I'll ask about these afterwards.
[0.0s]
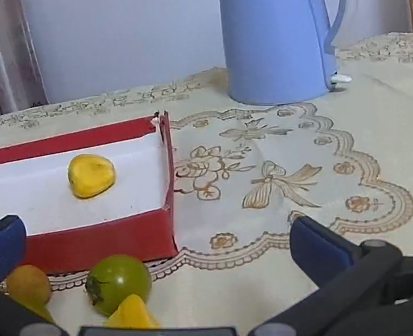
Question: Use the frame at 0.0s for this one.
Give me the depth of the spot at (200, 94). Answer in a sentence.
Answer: I'd say 579mm.

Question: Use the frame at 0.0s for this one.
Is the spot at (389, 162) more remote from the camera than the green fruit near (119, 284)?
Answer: yes

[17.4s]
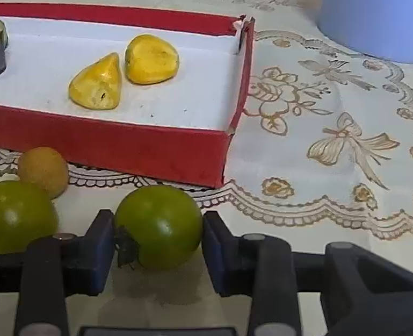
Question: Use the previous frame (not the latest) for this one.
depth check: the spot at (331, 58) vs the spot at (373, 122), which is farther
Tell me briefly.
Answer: Farther: the spot at (331, 58)

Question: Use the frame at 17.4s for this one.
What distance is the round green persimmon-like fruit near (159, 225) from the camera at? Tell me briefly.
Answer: Looks like 130mm.

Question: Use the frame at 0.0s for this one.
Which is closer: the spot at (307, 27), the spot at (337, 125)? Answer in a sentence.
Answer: The spot at (337, 125) is closest.

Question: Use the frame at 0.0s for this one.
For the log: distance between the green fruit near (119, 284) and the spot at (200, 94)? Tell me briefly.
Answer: Around 422mm, point to point.

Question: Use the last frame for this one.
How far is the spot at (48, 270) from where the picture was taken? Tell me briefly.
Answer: Estimated at 77mm.

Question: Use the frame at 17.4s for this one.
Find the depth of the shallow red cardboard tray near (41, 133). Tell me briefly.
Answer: Maybe 200mm.

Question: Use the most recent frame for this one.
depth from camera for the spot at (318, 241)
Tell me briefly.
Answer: 191mm or so.

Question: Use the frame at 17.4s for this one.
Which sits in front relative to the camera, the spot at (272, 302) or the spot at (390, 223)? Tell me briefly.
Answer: Closer: the spot at (272, 302)

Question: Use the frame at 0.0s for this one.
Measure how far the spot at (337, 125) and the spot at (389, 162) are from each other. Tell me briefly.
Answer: ~97mm

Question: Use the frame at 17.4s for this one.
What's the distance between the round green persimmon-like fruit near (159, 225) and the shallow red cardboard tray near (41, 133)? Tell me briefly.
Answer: About 107mm.

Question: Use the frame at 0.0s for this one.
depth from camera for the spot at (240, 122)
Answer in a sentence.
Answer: That's 449mm.

